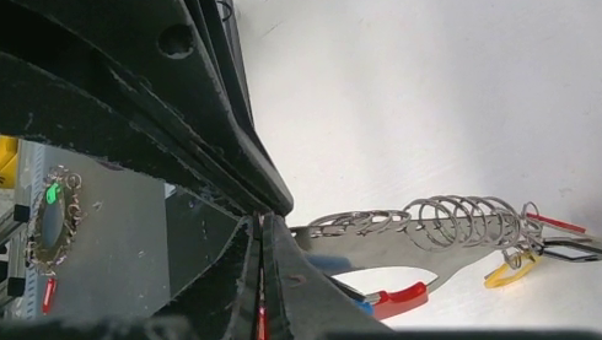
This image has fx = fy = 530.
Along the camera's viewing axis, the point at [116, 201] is 26.4 inches out.
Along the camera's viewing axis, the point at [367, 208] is 16.2 inches out.
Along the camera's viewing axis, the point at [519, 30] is 14.3 inches out.
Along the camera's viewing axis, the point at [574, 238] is 12.2 inches out.
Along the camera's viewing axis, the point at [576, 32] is 13.3 inches out.
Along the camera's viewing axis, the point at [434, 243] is 8.6 inches out.
